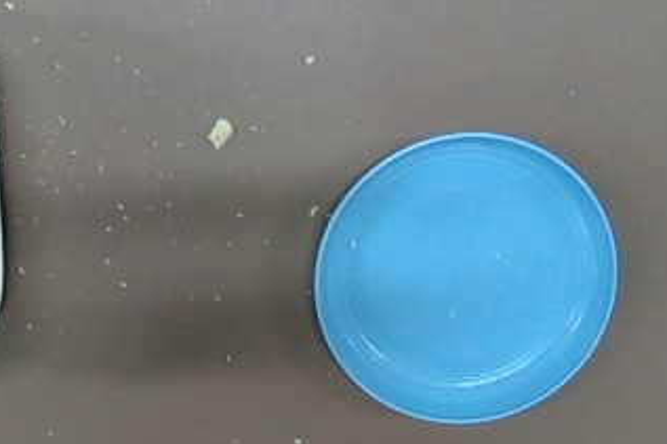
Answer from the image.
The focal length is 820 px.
### If you cut the photo in half but wanted to keep the part of the blue plate at (463, 289), which half would you keep, right or left?
A. left
B. right
B

### If x were measured leftward from the right edge, which of the blue plate at (463, 289) and the image centre would have the higher x, the centre or the object?
A. the centre
B. the object
A

